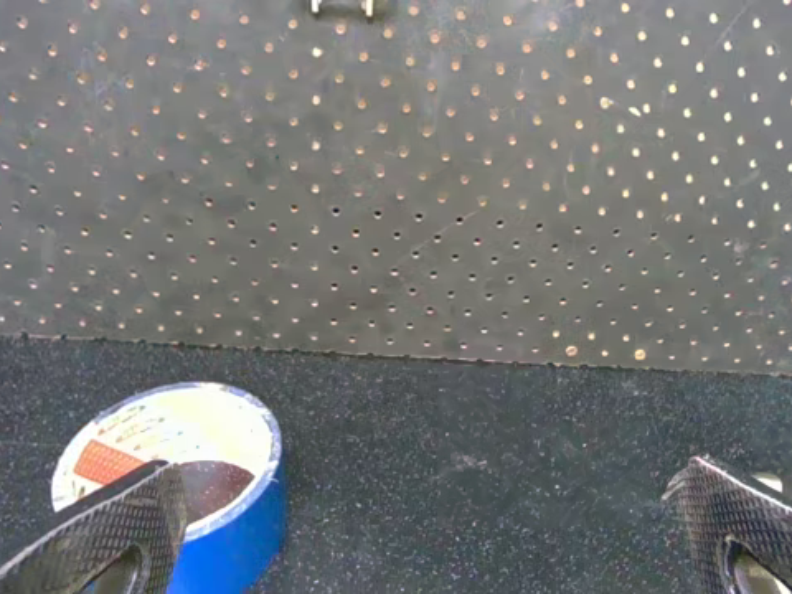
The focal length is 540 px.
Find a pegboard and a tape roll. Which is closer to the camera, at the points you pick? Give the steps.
Pegboard: at (578, 182), depth: about 31.8 cm
Tape roll: at (200, 426), depth: about 26.3 cm
Depths: 26.3 < 31.8
Closer: tape roll
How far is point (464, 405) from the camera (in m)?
0.342
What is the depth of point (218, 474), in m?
0.278
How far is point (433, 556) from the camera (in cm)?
25.0
